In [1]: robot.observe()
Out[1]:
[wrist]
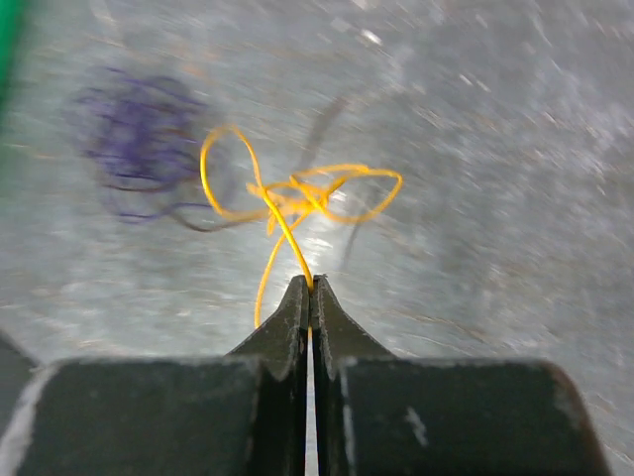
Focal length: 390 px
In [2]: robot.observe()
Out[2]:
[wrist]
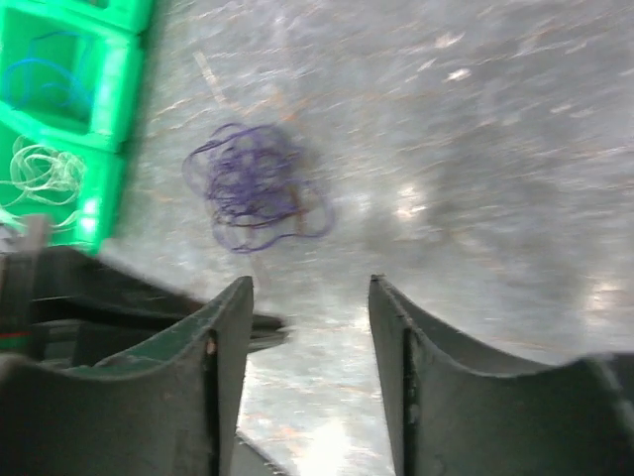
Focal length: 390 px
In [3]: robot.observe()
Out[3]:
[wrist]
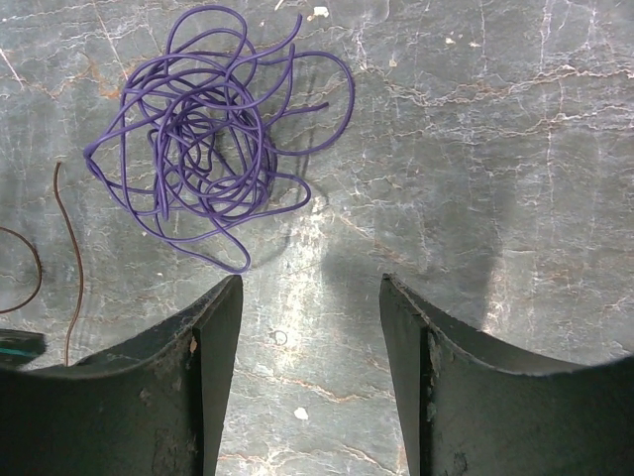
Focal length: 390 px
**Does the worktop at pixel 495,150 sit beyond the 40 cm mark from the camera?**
No.

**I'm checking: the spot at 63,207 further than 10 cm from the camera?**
Yes.

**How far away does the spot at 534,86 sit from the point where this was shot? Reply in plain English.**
Around 16.0 cm.

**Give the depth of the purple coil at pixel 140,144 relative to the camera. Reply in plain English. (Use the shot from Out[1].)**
The purple coil at pixel 140,144 sits about 30.7 cm away.

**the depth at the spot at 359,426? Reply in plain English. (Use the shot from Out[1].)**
3.1 cm.

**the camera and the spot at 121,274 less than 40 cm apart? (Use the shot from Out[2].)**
Yes.

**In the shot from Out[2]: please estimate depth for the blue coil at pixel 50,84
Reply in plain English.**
48.0 cm.

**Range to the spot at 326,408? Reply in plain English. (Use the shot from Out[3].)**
19.6 cm, roughly.

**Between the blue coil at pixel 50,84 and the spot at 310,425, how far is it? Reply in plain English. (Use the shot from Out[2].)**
About 50.4 cm, straight-line.

